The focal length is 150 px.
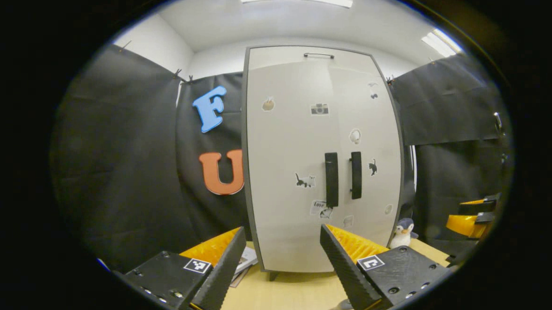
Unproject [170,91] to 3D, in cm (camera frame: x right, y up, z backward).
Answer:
(-70.6, 48.5, -73.7)

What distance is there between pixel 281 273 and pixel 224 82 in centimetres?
128.5

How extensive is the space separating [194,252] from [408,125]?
1.180 metres

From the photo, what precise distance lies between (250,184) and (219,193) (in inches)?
24.36

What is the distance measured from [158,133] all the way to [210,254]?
2.945ft

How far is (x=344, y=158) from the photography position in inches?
14.29

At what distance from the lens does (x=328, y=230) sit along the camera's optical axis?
0.400 ft

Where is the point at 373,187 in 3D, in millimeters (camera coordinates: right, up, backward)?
(278, -104, -357)

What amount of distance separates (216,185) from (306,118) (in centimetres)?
77.0

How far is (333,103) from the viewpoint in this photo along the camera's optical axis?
37.3 centimetres

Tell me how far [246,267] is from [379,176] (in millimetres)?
699

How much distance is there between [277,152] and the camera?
38.2 centimetres

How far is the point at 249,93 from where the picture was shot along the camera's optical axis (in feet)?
1.325

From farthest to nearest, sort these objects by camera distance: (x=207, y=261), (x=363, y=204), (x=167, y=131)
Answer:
1. (x=167, y=131)
2. (x=363, y=204)
3. (x=207, y=261)

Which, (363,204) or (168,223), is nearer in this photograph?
(363,204)

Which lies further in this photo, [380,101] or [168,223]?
[168,223]

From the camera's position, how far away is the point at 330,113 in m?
0.372

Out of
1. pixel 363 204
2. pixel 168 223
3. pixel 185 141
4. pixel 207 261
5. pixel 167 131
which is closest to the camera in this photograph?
pixel 207 261

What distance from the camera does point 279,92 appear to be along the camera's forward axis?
391mm

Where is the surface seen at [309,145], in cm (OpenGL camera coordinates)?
(8.5, 2.8, -37.2)

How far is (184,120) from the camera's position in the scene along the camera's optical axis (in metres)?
0.865

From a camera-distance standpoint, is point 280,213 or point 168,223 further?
point 168,223

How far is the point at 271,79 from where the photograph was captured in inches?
15.71
